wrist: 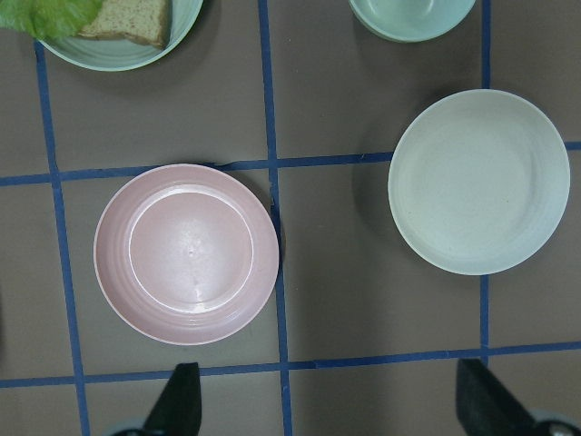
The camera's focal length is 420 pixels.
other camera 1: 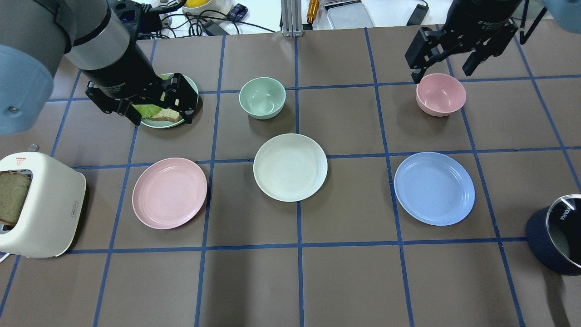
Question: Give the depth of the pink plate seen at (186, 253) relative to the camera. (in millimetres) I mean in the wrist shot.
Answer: 489 mm

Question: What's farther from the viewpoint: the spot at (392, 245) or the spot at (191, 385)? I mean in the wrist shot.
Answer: the spot at (392, 245)

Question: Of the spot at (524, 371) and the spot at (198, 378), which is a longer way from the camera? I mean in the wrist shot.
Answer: the spot at (524, 371)

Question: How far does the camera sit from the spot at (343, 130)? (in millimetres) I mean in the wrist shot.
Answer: 476 mm

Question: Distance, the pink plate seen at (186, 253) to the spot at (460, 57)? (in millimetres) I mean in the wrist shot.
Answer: 381 mm

